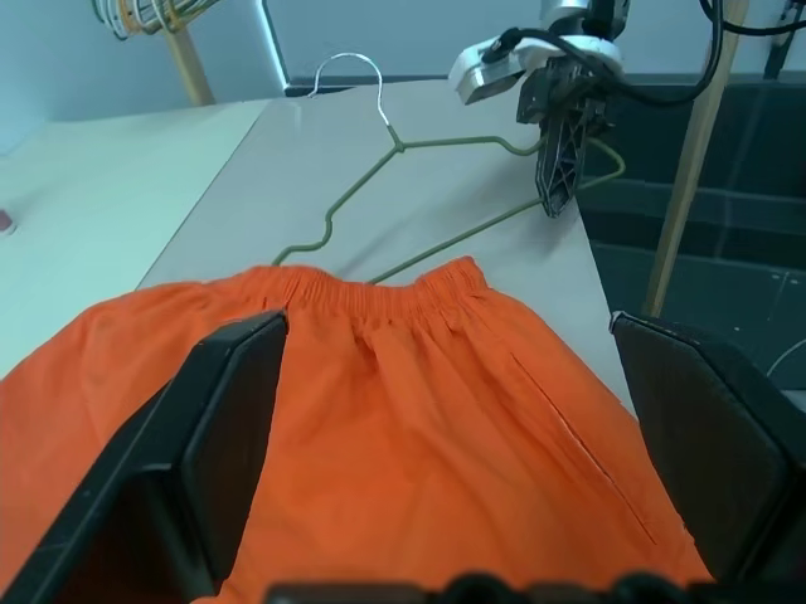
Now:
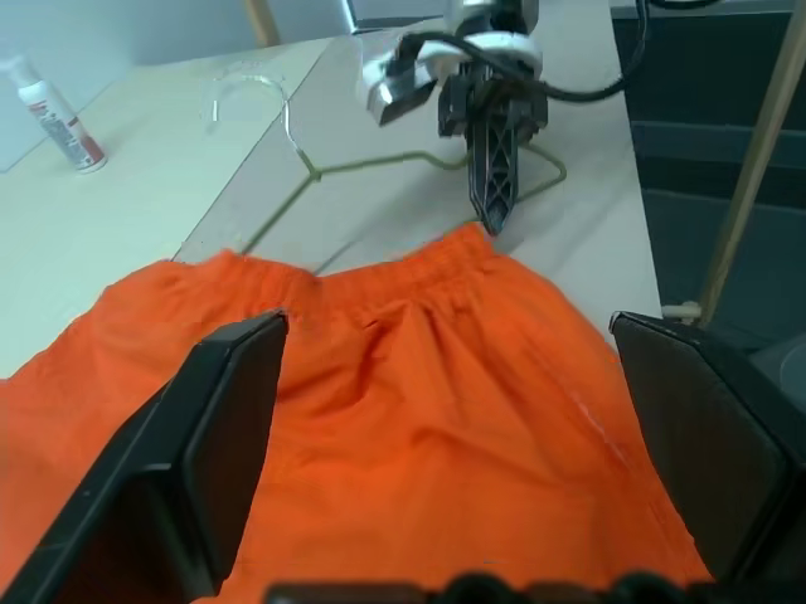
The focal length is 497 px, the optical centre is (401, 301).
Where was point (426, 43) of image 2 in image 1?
moved
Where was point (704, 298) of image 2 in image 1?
hidden
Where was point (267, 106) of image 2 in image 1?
[203, 167]
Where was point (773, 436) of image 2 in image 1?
on the gripper
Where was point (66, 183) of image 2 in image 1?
out of view
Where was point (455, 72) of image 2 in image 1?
moved
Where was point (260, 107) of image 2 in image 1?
[195, 169]
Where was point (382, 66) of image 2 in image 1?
moved
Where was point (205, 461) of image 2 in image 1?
on the gripper
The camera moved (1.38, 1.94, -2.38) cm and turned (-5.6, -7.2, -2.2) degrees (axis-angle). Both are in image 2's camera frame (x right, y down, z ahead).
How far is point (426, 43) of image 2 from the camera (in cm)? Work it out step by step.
Match in image 1: it moved, so can't triangulate
Depth ≈ 29.8 cm
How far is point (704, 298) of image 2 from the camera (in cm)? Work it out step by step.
Match in image 1: hidden, so can't triangulate
Depth ≈ 94.7 cm
